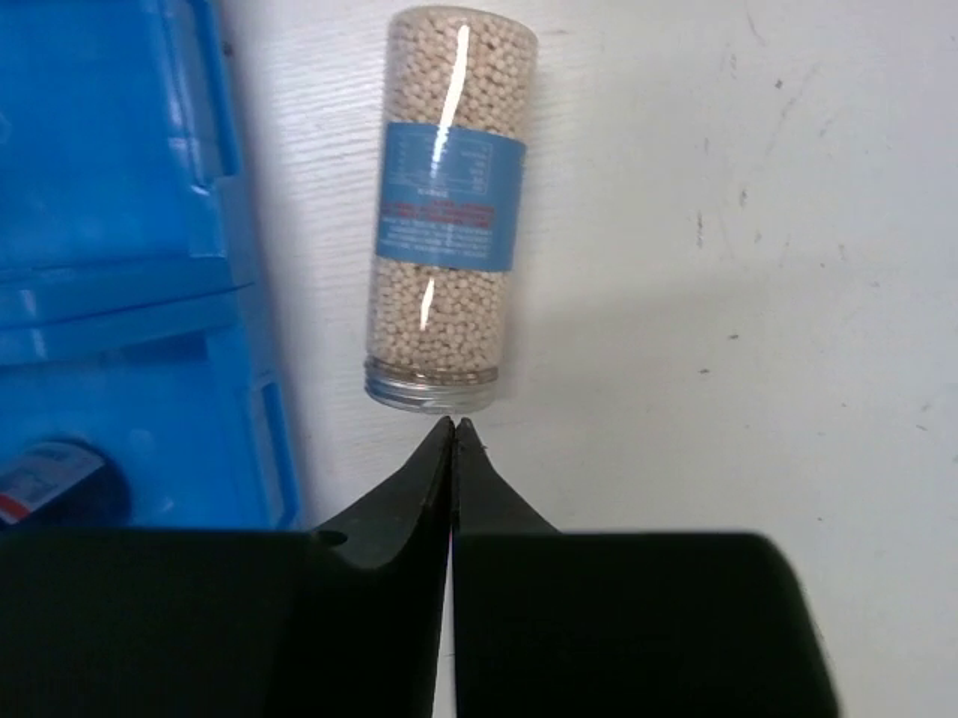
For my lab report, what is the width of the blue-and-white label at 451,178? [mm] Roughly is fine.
52
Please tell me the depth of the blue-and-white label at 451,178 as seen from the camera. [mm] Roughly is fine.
214
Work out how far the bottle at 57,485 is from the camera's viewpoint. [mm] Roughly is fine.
258
